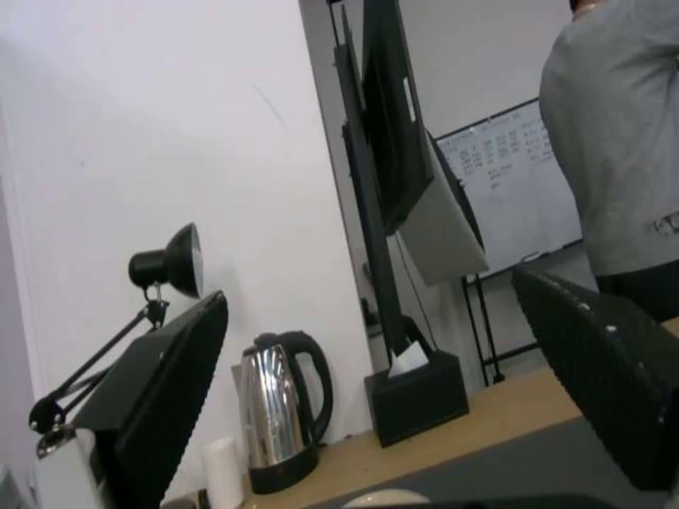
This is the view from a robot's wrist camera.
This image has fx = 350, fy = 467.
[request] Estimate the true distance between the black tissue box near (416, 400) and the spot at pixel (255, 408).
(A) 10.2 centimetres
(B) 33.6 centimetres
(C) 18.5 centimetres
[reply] (B) 33.6 centimetres
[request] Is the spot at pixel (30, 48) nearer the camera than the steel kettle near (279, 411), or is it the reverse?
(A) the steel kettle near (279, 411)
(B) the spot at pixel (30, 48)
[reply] (A) the steel kettle near (279, 411)
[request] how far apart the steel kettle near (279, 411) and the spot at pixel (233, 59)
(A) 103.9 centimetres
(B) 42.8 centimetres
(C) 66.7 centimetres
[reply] (C) 66.7 centimetres
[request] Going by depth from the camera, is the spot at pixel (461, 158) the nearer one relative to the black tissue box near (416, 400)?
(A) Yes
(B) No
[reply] (B) No
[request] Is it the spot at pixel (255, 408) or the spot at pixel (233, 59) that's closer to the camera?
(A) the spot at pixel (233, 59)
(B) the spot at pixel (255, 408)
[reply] (B) the spot at pixel (255, 408)
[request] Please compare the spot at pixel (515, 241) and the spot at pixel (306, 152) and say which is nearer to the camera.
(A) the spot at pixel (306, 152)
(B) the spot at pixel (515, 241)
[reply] (A) the spot at pixel (306, 152)
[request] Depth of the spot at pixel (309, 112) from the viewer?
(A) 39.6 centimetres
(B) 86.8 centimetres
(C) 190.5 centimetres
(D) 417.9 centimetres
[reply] (B) 86.8 centimetres
